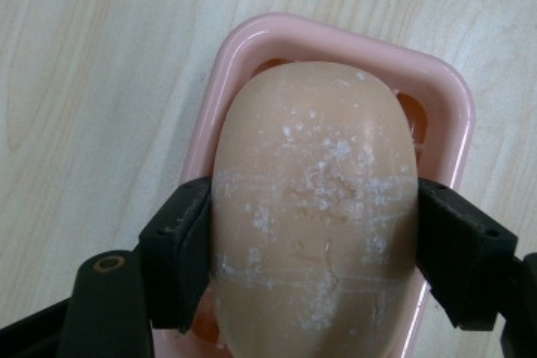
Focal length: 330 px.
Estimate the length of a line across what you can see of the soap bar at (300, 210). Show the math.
True size ~ 5.2 cm
Edge pixels: (212, 210), (416, 210)
Size in the image = 416 - 212 = 204 px
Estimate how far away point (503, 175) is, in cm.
13.6
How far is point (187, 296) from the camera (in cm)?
7.1
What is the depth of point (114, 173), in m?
0.131
